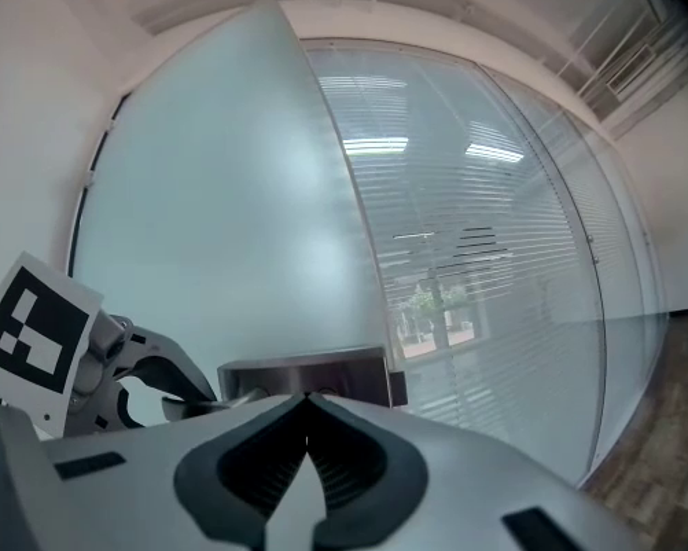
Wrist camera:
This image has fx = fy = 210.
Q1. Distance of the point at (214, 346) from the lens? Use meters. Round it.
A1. 0.37 meters

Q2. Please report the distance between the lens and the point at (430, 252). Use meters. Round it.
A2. 0.49 meters

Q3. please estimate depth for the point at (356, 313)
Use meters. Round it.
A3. 0.43 meters

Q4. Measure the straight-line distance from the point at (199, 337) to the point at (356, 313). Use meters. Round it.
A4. 0.34 meters

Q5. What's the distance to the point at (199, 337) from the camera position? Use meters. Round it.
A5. 0.37 meters

